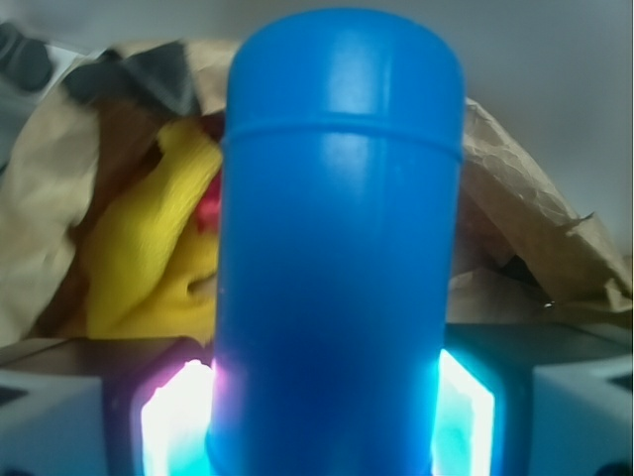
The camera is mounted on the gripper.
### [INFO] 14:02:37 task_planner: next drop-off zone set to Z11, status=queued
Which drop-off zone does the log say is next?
Zone Z11

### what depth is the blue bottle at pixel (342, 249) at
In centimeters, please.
5.8 cm.

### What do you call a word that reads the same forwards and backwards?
A word that reads the same in both directions is called a palindrome.

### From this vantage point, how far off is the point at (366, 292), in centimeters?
5.8 cm.

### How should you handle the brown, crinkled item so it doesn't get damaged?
Grip it gently and avoid pulling hard on its edges, since it could tear.

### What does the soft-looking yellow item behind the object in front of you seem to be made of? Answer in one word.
Fabric

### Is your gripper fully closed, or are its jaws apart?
Jaws apart, around a blue object

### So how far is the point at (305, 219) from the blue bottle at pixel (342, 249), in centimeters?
0.8 cm.

